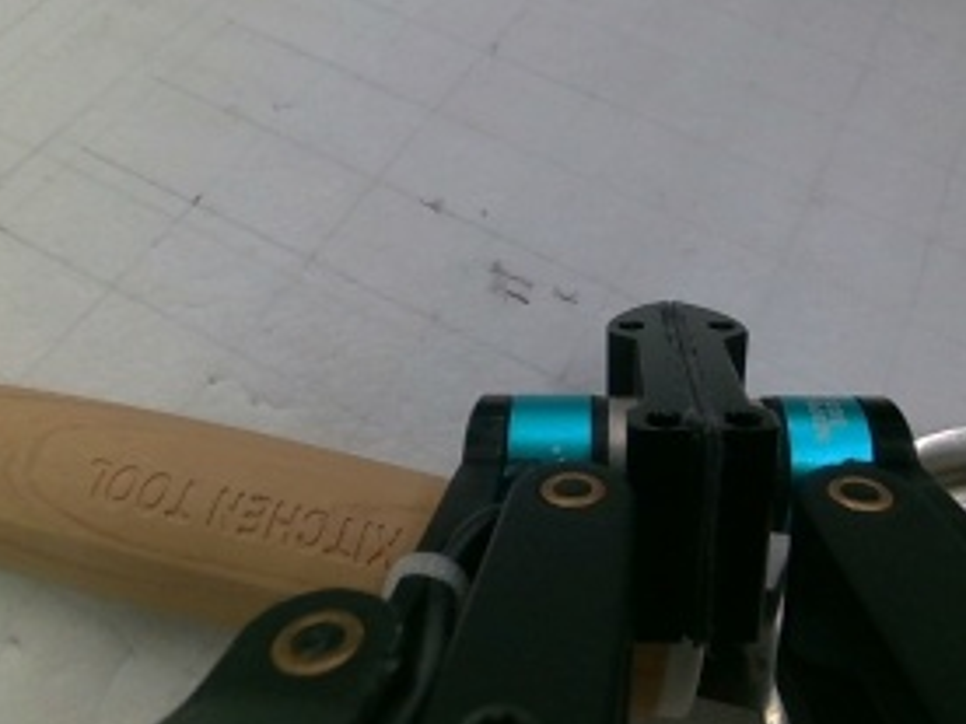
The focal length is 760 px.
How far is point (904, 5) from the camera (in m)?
0.18
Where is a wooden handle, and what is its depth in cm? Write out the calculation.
Pixel: (201, 519)
Edge pixels: (111, 594), (152, 413)
Span in the image = sqrt((152 - 111)^2 + (594 - 413)^2) = 186 px
True span ≈ 2.2 cm
Depth = focal length * true span / span in the image = 760 * 2.2 / 186 = 9.0 cm
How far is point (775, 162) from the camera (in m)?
0.15
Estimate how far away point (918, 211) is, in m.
0.15
